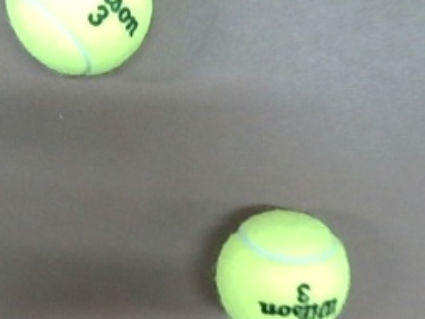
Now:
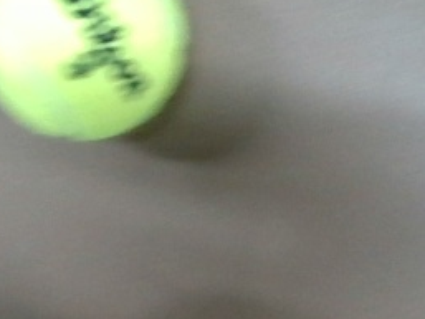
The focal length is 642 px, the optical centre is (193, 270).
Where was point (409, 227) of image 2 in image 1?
[323, 99]
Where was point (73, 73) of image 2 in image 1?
[95, 21]
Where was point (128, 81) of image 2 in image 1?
[127, 22]
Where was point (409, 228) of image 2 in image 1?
[323, 100]
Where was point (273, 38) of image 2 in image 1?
out of view
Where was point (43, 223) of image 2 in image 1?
[57, 149]
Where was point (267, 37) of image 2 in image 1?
out of view
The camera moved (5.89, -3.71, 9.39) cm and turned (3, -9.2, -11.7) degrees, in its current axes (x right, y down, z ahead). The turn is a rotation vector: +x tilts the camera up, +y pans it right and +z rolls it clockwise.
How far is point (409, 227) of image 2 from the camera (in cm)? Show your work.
In image 1: (323, 99)
Lens distortion: small
Without the rotation = (323, 99) rotated by (-3, 9.2, 11.7) degrees = (463, 168)
Shift in y = 168 - 227 = -59 px
Pixels from centre = 168 - 270 = -102 px
Depth = (focal length * move down - pixels from centre * move ahead) / shift = (642 * (-3.71) - (-102) * 9.39) / (-59) = (-2381.82 - (-957.78)) / (-59) = -1424.04 / (-59) = 24.1 cm
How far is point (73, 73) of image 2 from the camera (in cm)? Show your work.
In image 1: (95, 21)
Lens distortion: small
Without the rotation = (95, 21) rotated by (-3, 9.2, 11.7) degrees = (247, 56)
Shift in x = 247 - 73 = 174 px
Pixels from centre = 247 - 193 = 54 px
Depth = (focal length * move right - pixels from centre * move ahead) / shift = (642 * 5.89 - 54 * 9.39) / 174 = (3781.38 - 507.06) / 174 = 3274.32 / 174 = 18.8 cm
